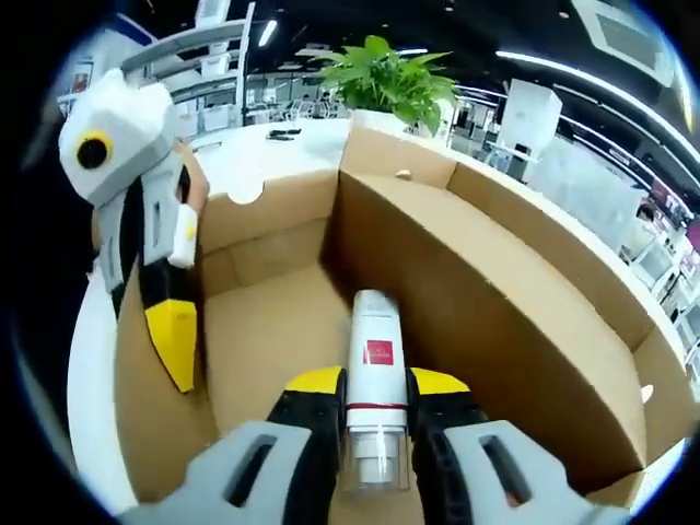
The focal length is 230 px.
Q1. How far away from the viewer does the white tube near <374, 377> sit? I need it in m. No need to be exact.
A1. 0.10

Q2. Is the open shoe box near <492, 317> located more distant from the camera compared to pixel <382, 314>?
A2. Nope

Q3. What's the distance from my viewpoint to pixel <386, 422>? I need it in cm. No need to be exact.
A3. 8

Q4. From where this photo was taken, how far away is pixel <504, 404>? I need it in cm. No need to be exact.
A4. 9

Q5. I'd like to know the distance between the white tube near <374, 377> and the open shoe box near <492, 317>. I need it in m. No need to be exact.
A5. 0.06

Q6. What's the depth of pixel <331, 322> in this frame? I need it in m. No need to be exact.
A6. 0.18

